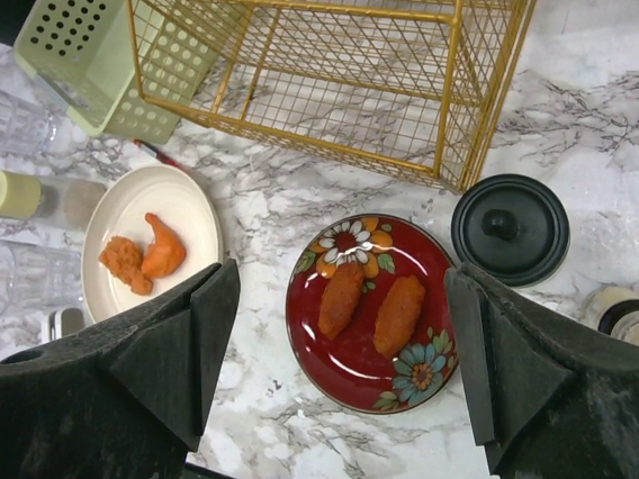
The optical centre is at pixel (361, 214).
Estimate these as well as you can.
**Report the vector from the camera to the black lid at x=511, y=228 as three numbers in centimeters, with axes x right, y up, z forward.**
(7.0, -0.7, 20.5)

